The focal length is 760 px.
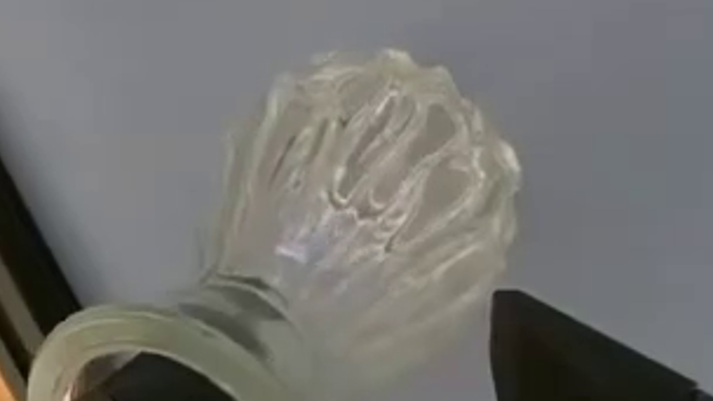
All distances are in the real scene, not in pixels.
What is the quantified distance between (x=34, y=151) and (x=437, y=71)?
0.359 feet

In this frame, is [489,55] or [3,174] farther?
[3,174]

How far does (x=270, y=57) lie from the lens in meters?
0.18

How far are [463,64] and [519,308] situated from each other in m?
0.09

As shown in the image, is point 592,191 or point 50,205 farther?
point 50,205

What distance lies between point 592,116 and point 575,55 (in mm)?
14

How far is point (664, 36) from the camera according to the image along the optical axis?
0.537ft

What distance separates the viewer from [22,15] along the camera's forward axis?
193mm

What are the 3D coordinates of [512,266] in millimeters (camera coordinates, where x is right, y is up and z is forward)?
(36, -15, 179)

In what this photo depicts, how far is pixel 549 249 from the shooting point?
177 mm

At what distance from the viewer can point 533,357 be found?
0.09 m

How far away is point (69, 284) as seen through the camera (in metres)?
0.20

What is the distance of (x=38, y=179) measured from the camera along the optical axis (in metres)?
0.20

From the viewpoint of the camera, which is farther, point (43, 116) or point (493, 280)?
point (43, 116)

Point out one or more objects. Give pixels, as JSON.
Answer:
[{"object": "vase", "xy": [338, 228]}]

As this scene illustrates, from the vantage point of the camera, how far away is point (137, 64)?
0.619 feet

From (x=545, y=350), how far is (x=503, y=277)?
92mm

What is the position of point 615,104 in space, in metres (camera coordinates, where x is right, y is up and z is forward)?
(0.056, 0.021, 0.168)
